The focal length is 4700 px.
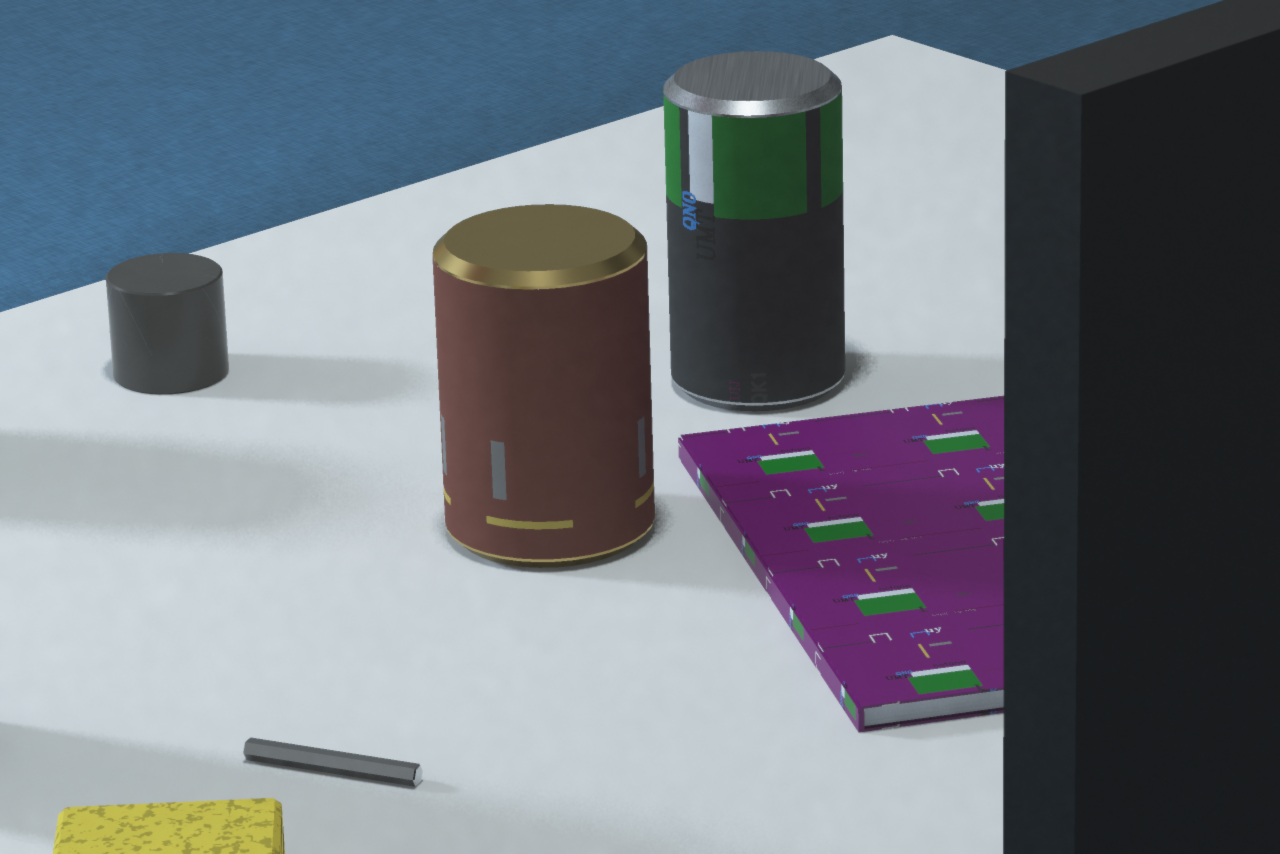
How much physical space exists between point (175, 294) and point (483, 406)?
207mm

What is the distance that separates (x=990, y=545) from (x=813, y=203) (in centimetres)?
17.6

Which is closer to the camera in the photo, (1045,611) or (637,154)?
(1045,611)

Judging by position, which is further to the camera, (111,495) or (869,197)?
(869,197)

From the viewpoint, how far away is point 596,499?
162.0 cm

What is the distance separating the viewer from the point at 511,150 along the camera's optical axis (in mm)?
3886

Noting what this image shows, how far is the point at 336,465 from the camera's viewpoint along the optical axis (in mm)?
1718

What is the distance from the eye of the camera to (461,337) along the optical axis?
1.604 metres

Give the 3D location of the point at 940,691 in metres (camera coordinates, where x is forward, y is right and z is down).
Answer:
(1.510, 0.097, 0.085)

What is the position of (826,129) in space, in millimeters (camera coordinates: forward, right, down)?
(1721, 68, -109)

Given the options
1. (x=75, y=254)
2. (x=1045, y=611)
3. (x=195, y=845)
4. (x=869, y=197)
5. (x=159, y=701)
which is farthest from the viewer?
(x=75, y=254)

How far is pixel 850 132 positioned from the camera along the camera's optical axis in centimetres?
204.2

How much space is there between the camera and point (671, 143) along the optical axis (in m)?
1.731

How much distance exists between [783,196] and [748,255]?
0.085 ft

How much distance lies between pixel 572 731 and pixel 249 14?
279.6 cm

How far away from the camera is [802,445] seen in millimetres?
1700

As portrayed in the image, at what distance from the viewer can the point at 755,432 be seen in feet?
5.617

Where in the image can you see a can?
(755, 229)
